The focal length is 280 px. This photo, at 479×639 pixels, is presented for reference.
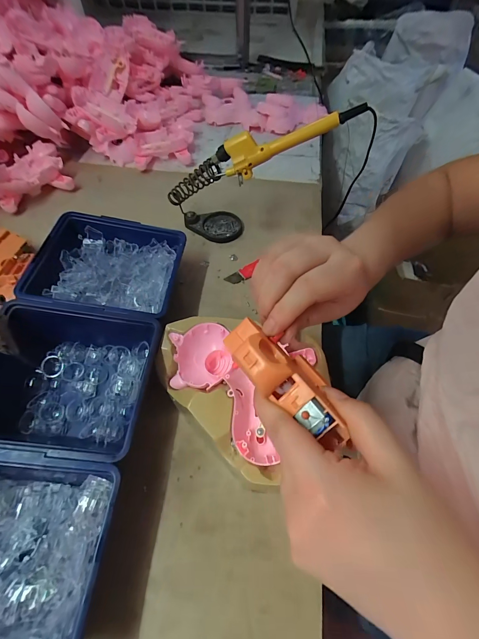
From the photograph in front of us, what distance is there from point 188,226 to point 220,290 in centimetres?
13.8

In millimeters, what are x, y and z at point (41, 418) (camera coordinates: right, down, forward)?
(-212, 106, 298)

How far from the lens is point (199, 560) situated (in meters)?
0.246

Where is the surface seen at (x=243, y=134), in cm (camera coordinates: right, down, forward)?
(0.4, -23.4, 35.3)

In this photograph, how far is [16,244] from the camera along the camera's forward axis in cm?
41.0

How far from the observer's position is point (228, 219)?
1.567ft

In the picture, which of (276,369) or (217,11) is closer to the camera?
(276,369)

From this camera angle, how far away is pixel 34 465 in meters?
0.227

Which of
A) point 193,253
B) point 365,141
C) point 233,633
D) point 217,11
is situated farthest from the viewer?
point 217,11

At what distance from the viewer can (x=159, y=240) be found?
385 millimetres

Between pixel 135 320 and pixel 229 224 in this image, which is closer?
pixel 135 320

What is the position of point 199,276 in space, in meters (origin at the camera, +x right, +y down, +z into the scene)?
(-0.060, -0.063, 0.414)

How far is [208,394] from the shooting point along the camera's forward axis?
271 mm

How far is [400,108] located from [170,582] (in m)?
1.166

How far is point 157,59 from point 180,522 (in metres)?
0.914

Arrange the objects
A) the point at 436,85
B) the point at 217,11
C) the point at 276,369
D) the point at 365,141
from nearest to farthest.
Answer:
the point at 276,369 → the point at 365,141 → the point at 436,85 → the point at 217,11

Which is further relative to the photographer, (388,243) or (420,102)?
(420,102)

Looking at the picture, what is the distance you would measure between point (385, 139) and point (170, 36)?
1.865 feet

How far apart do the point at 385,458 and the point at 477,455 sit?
107mm

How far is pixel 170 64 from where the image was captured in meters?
0.680

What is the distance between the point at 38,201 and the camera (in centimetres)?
50.5

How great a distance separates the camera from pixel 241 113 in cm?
64.2

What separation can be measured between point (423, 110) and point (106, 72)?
0.917 m
